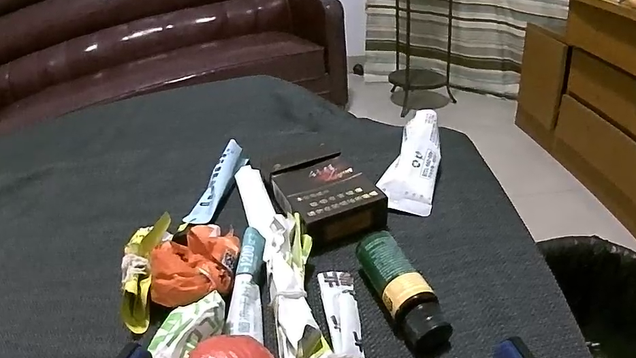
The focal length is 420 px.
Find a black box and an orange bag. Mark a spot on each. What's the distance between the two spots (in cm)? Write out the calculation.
Black box: at (329, 196), depth ≈ 24.8 cm
Orange bag: at (187, 274), depth ≈ 19.0 cm
Gap in the image plane ≈ 7.9 cm
Depth gap = 24.8 − 19.0 = 5.8 cm
Straight-line distance = √(gap in the image plane² + depth gap²) = √(7.9² + 5.8²) = 9.8 cm
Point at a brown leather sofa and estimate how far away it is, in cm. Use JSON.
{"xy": [139, 32], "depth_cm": 168.6}
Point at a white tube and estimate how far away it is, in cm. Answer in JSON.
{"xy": [414, 165], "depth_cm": 27.4}
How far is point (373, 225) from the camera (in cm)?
24.9
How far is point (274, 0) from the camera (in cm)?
185.0
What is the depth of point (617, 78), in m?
0.962
